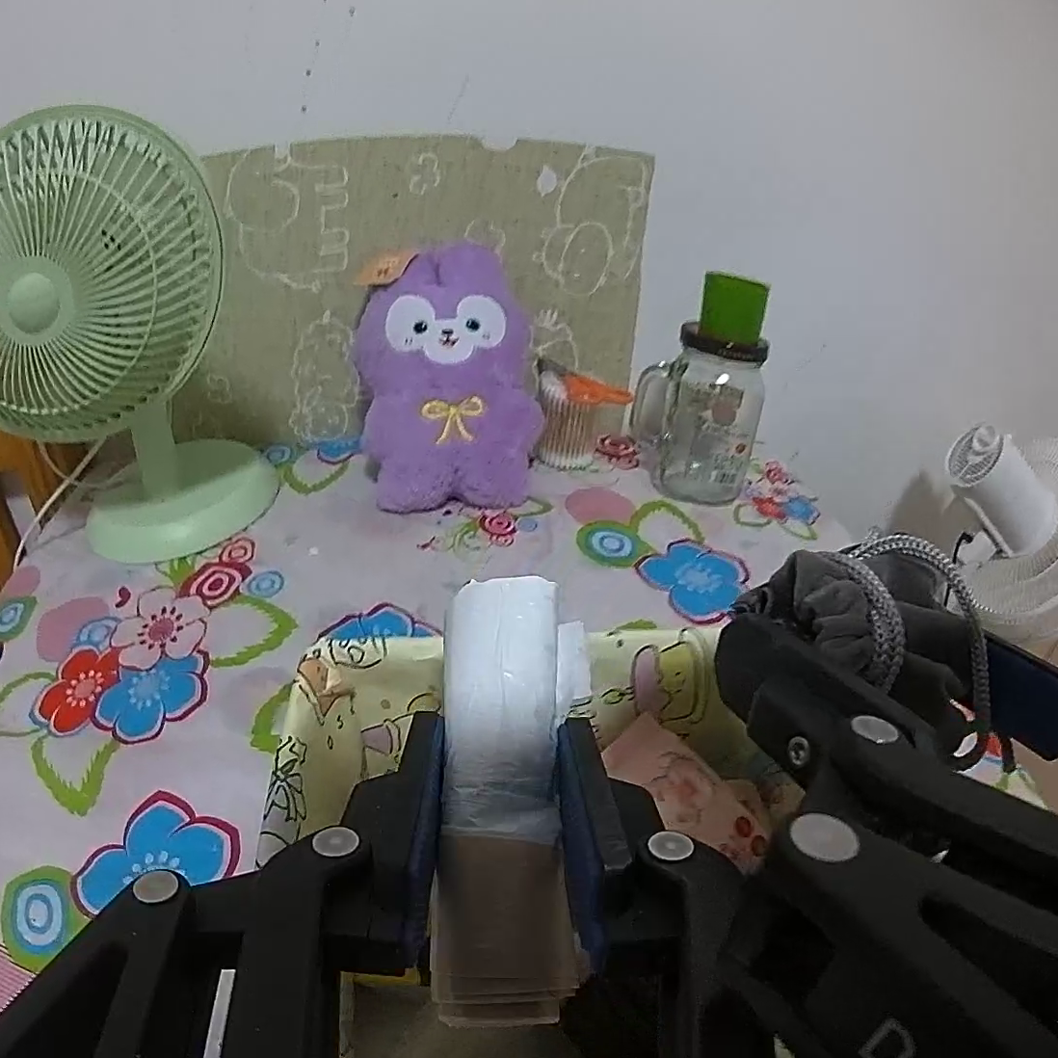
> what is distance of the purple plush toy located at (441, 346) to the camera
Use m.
Approx. 0.409 metres.
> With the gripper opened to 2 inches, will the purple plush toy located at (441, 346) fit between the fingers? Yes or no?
No.
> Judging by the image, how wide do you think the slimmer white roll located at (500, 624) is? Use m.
Approx. 0.022 metres.
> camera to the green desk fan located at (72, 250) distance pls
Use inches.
Approx. 8.5 inches.
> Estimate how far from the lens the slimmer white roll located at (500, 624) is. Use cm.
Approx. 12.7 centimetres.
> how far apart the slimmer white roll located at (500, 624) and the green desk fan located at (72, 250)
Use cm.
Approx. 30.0 centimetres.
